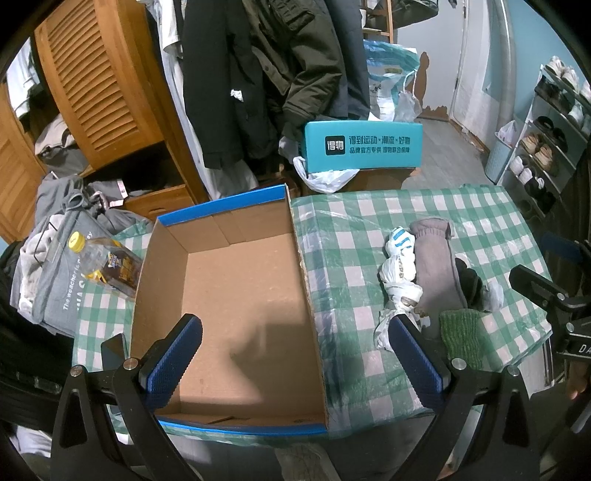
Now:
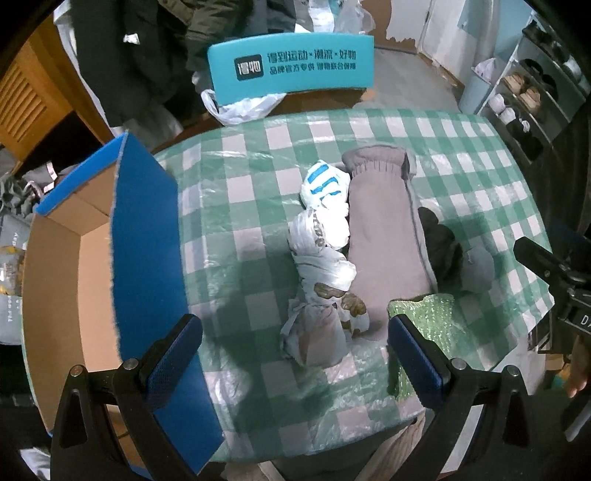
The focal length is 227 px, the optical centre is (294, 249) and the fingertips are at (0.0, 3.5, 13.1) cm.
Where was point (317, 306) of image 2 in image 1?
[402, 311]
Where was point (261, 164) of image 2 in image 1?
[357, 225]
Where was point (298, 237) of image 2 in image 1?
[388, 272]
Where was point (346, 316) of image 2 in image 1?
[417, 317]
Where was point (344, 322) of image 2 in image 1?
[416, 321]
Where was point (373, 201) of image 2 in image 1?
[430, 253]
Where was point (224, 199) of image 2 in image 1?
[336, 245]
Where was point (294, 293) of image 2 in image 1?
[383, 307]
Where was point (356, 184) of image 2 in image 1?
[420, 242]
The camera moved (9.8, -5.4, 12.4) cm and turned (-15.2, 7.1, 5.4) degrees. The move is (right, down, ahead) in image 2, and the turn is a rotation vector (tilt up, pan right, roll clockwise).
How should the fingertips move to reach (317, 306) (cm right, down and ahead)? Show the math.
Same point in image 1: (402, 311)
Lens distortion: too large to triangulate
Estimated depth ~ 18.7 cm
Right of the camera = (x - centre x) * depth / focal length = (317 - 294) * 18.7 / 227 = 1.9 cm
Down from the camera = (y - centre y) * depth / focal length = (306 - 249) * 18.7 / 227 = 4.7 cm
From the fingertips = (right, down, depth) - fingertips = (1.9, 4.7, 18.7) - (0.0, 3.5, 13.1) = (1.9, 1.2, 5.6) cm
If I closed now, would that point be between the fingertips? no
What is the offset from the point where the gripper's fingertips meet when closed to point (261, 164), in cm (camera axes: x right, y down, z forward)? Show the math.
Same point in image 1: (357, 225)
Lens distortion: too large to triangulate
Estimated depth ~ 26.5 cm
Right of the camera ~ -4.1 cm
Down from the camera ~ -10.5 cm
From the fingertips = (right, down, depth) - fingertips = (-4.1, -10.5, 26.5) - (0.0, 3.5, 13.1) = (-4.1, -14.0, 13.4) cm
If I closed now, would that point be between the fingertips? no
